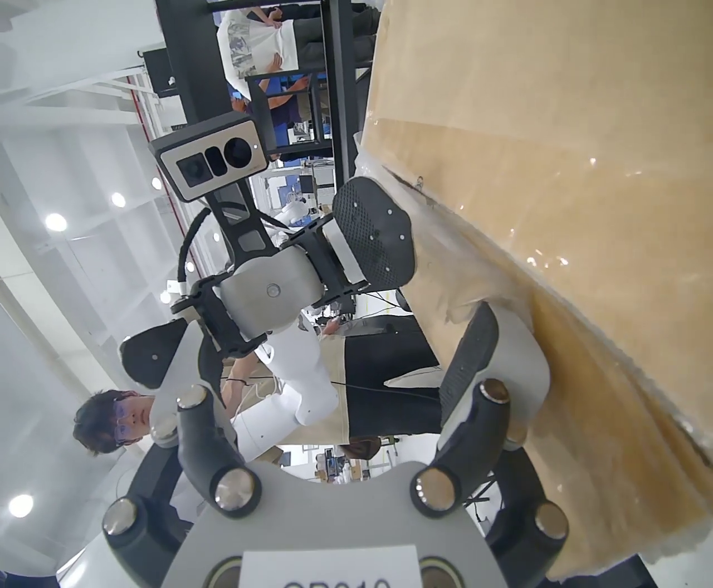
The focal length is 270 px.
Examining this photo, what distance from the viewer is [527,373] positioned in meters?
0.07

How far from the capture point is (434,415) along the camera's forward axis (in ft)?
2.68

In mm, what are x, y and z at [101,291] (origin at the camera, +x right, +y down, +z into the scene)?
(-3513, 51, 3713)

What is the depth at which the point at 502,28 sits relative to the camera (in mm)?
81

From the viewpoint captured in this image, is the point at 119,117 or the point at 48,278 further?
the point at 119,117

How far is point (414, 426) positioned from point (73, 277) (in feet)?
14.91

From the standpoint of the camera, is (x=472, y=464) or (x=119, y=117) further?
(x=119, y=117)

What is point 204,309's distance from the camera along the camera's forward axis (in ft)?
0.46

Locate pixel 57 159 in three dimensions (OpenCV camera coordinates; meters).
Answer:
(-3.692, -1.638, 3.134)

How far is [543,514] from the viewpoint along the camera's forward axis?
58 millimetres

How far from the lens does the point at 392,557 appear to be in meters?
0.05

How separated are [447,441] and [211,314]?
0.13 meters

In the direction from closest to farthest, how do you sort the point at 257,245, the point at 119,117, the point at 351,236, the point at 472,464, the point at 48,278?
the point at 472,464 → the point at 351,236 → the point at 257,245 → the point at 48,278 → the point at 119,117

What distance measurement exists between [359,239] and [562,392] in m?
0.10

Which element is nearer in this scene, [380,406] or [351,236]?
[351,236]

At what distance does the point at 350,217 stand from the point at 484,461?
0.374 ft

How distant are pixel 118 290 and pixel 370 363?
4.80 m

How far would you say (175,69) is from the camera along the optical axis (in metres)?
0.51

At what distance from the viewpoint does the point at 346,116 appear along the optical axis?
0.58 metres

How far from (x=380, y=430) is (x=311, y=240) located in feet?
2.60

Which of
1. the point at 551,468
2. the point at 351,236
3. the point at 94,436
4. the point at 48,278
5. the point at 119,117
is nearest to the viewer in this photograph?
the point at 551,468

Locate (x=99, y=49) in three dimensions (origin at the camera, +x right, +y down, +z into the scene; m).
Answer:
(-2.539, -2.458, 2.443)

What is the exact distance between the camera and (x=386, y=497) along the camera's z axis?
0.06 m
